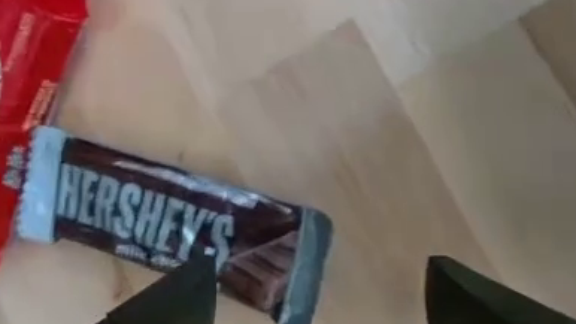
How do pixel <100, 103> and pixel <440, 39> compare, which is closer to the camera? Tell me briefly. Between pixel <100, 103> and pixel <440, 39>, the lens is nearest to pixel <440, 39>.
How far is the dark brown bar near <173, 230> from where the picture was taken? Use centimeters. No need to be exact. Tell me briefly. The camera is separated from the dark brown bar near <173, 230> by 12 centimetres.
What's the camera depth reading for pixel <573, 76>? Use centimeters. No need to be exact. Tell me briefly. The estimated depth of pixel <573, 76> from the camera is 11 centimetres.
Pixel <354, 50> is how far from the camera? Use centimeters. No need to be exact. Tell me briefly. From the viewpoint of this photo, pixel <354, 50> is 12 centimetres away.
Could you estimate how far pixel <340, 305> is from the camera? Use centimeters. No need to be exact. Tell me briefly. Pixel <340, 305> lies at roughly 12 centimetres from the camera.
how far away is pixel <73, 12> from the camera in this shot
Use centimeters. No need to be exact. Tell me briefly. Pixel <73, 12> sits 13 centimetres from the camera.
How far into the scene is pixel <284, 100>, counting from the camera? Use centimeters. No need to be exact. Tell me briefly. The z-distance from the camera to pixel <284, 100> is 12 centimetres.
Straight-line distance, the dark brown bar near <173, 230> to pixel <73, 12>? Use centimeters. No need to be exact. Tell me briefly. Taking depth into account, the dark brown bar near <173, 230> and pixel <73, 12> are 6 centimetres apart.
